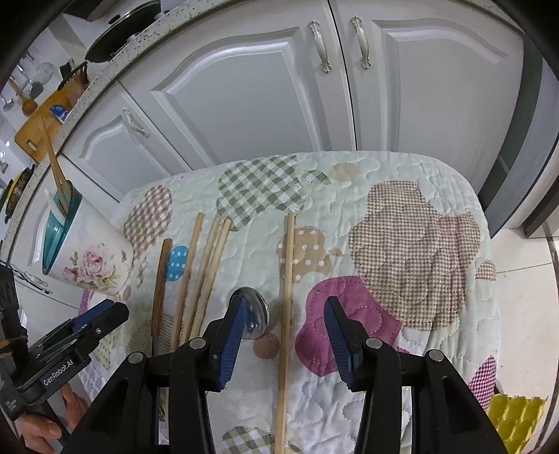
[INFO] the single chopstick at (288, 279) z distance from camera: 167 millimetres
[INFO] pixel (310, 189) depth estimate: 196 millimetres
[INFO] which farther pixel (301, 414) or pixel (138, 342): pixel (138, 342)
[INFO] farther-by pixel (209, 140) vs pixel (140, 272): 219 millimetres
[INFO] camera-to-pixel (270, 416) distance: 123 millimetres
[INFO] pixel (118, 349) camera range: 189 millimetres
